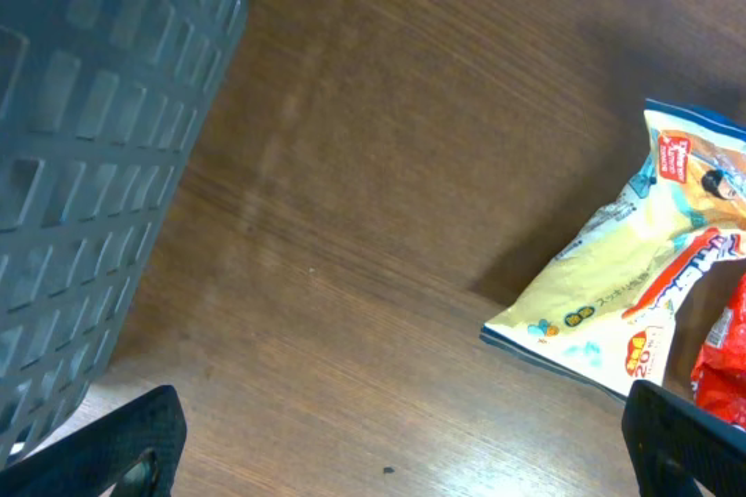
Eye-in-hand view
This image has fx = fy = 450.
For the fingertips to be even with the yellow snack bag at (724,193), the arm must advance 6 in.
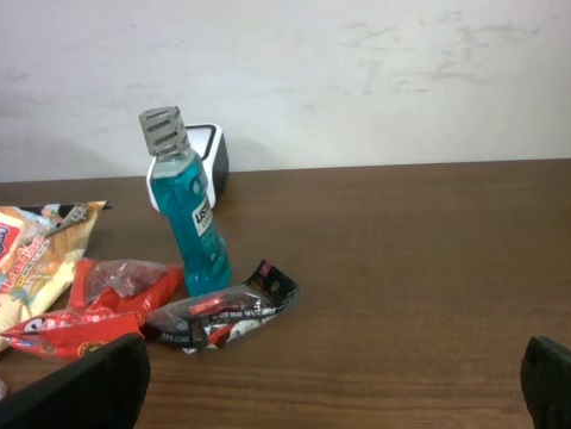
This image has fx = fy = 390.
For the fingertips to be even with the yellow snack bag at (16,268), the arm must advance 9 in.
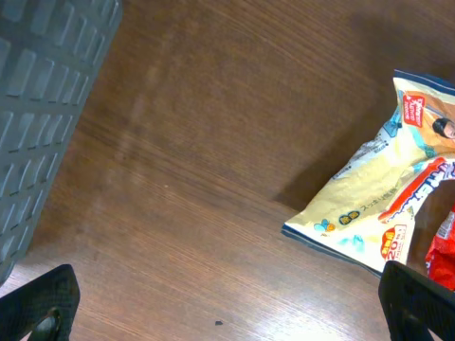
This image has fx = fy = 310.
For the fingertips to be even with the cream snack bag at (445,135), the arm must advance 6 in.
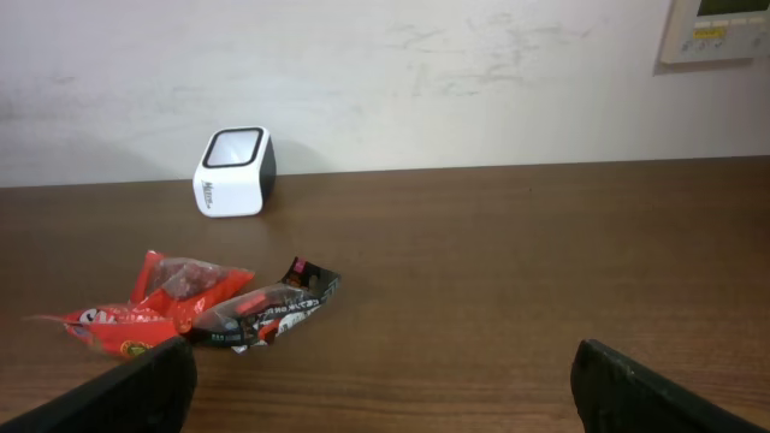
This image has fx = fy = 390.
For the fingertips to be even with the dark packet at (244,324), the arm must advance 7 in.
